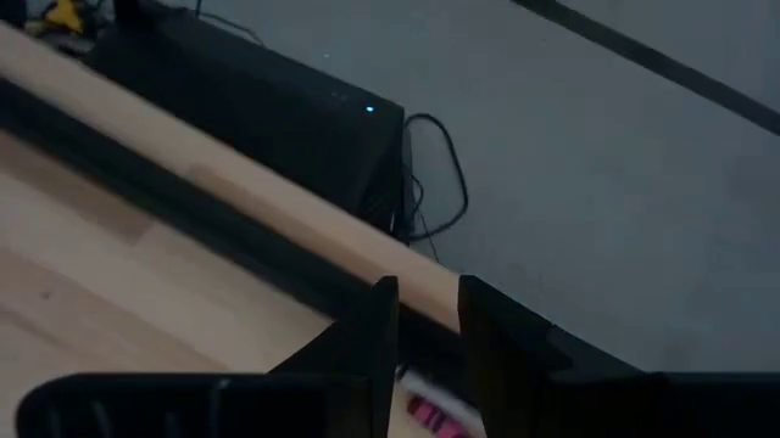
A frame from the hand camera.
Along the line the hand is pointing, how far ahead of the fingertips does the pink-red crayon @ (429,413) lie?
1.0 inches in the pointing direction.
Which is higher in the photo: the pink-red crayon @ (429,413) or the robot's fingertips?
In the photo, the robot's fingertips appear higher than the pink-red crayon @ (429,413).
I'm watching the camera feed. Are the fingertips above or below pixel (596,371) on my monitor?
In the camera image, the fingertips are above pixel (596,371).
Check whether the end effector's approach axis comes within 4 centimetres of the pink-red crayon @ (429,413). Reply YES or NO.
NO
